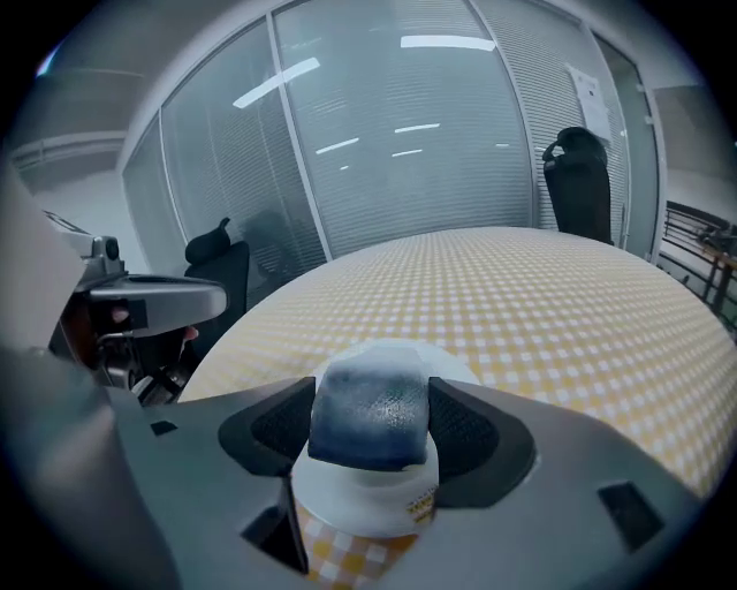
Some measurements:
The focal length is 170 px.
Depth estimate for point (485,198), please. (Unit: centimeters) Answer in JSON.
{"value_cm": 65.6}
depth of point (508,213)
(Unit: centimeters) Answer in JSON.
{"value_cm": 66.6}
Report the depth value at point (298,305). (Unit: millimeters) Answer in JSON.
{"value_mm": 339}
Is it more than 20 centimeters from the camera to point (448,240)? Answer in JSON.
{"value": true}
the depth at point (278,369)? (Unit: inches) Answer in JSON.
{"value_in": 7.4}
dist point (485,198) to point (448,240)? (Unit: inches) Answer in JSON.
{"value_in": 16.0}
